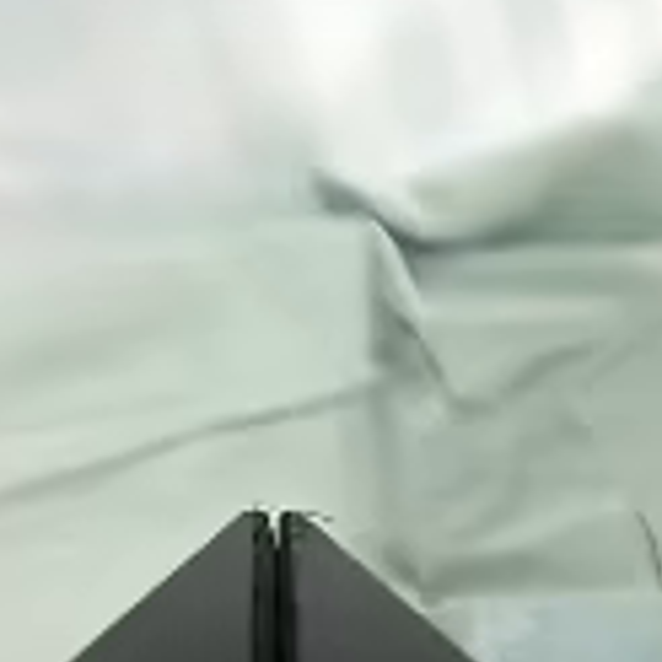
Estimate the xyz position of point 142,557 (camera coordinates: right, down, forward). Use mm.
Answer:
(-55, 66, 373)

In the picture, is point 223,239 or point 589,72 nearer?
point 223,239

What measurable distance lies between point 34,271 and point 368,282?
13.8 cm

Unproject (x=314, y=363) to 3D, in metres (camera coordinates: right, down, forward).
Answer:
(-0.005, 0.011, 0.424)

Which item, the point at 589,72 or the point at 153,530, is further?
the point at 589,72

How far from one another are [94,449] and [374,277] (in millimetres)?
130

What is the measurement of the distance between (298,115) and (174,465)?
0.12 m

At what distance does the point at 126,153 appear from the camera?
1.175 ft

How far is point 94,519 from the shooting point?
35.9 centimetres

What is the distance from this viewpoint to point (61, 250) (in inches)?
13.57

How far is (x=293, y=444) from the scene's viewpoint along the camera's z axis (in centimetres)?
41.9

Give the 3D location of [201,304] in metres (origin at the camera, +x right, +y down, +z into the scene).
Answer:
(-0.038, -0.008, 0.385)

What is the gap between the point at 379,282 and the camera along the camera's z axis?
1.465 feet

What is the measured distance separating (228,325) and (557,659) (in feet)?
0.78

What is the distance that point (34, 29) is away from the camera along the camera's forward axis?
1.084ft

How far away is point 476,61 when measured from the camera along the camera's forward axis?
1.583 feet

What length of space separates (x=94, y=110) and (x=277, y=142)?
0.07 m

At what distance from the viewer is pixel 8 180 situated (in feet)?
1.08

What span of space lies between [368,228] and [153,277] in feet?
0.32

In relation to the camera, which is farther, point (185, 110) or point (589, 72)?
point (589, 72)

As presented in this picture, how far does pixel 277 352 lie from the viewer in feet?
1.35
